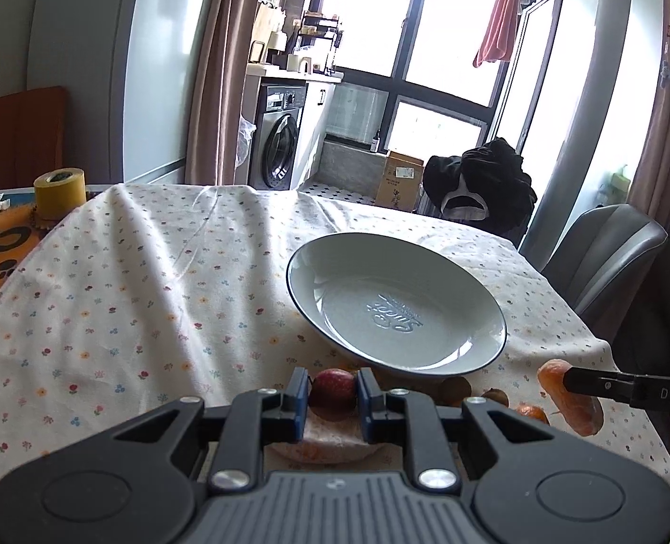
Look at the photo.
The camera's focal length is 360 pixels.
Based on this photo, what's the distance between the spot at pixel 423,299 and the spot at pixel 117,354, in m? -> 0.290
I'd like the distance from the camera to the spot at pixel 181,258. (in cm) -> 34.1
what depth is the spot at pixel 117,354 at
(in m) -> 0.220
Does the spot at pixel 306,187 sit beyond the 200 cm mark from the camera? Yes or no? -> yes
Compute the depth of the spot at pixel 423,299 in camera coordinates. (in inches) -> 14.1
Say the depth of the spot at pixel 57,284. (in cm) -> 25.9
